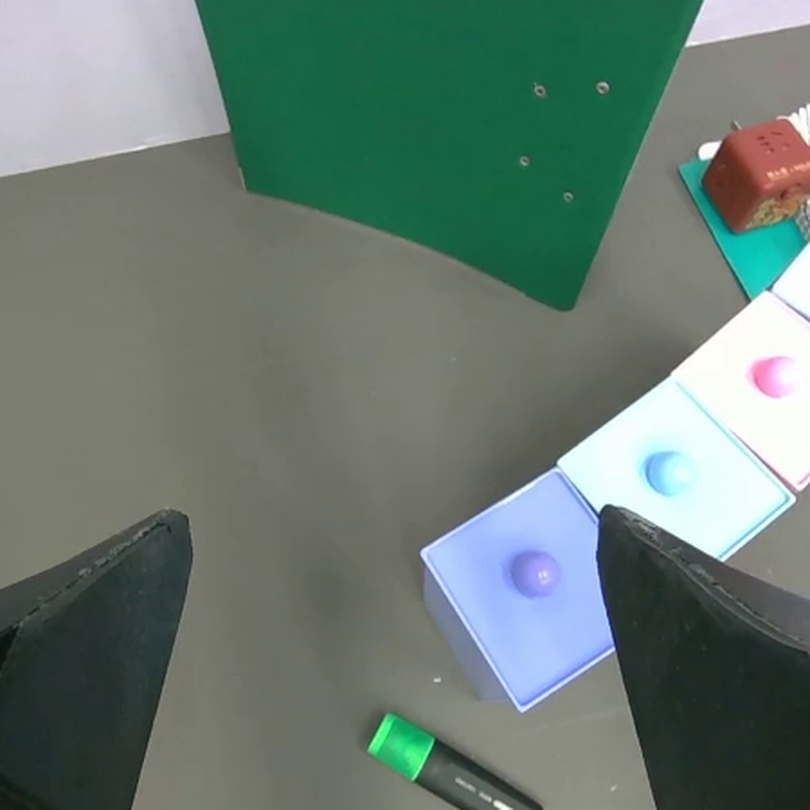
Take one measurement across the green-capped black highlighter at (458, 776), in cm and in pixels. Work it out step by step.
Actual size ~ 2.6 cm
Edge pixels: (445, 799), (469, 760)
Size in the image = sqrt((469 - 445)**2 + (799 - 760)**2) = 46 px
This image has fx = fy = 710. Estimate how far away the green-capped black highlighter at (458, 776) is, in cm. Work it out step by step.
Distance = focal length * actual size / size in the image = 710 * 2.6 / 46 = 40.1 cm
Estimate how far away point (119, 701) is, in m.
0.112
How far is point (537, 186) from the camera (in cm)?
43.8
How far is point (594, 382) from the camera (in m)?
0.512
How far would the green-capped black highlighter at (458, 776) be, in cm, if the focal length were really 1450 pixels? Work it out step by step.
Distance = focal length * actual size / size in the image = 1450 * 2.6 / 46 = 82.0 cm
